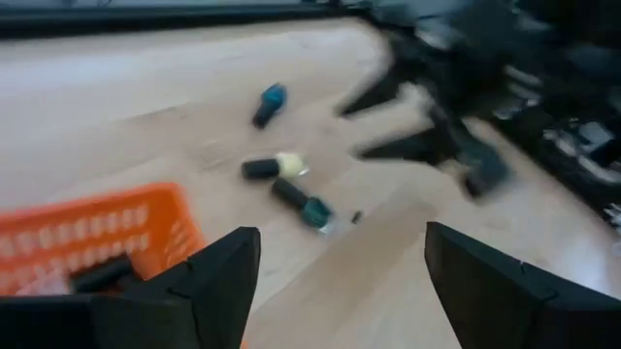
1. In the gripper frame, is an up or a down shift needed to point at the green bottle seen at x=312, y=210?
down
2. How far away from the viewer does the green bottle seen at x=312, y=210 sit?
around 256 millimeters
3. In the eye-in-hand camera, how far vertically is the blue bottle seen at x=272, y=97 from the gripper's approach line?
up: 23 millimeters
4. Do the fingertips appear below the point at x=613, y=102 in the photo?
yes
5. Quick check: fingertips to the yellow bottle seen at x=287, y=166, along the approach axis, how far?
around 166 millimeters
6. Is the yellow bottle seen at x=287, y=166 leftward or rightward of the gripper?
left
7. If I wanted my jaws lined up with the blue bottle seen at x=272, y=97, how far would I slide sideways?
left: 53 millimeters
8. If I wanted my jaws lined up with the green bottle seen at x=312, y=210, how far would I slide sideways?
left: 11 millimeters
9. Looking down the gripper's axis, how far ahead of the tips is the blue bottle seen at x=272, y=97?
around 236 millimeters
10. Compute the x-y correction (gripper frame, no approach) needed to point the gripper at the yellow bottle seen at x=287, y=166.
left: 33 millimeters; down: 29 millimeters
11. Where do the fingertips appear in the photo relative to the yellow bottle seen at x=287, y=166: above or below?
below
